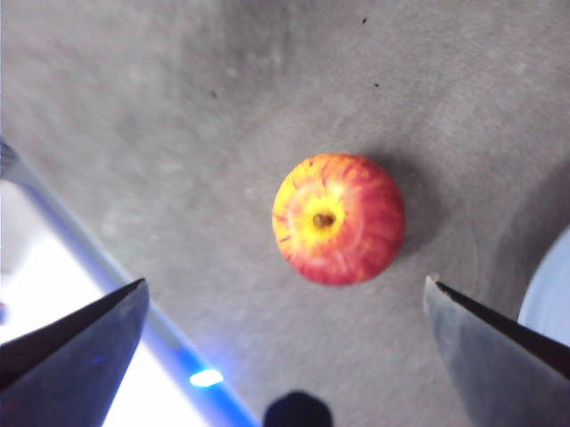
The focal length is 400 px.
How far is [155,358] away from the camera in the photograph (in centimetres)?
29.6

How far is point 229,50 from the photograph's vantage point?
0.30m

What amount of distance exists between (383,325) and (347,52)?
181 mm

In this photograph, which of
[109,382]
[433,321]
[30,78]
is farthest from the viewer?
[30,78]

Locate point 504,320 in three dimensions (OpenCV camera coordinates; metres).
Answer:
(0.054, 0.028, 0.103)

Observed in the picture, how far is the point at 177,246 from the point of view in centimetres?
30.1

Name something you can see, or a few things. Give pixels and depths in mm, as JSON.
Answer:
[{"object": "apple", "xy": [338, 218], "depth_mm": 200}]

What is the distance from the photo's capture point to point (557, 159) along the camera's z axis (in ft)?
0.74

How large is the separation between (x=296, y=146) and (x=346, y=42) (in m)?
0.08

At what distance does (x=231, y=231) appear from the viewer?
288mm

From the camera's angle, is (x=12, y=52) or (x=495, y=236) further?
(x=12, y=52)

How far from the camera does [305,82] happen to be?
281mm

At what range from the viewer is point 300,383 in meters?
0.26

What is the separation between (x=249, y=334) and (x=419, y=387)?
112 millimetres

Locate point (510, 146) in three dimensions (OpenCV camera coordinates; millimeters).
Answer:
(127, -38, 235)

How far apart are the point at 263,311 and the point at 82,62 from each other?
27.1 centimetres

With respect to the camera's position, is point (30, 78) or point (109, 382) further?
point (30, 78)

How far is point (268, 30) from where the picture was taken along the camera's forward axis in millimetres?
295
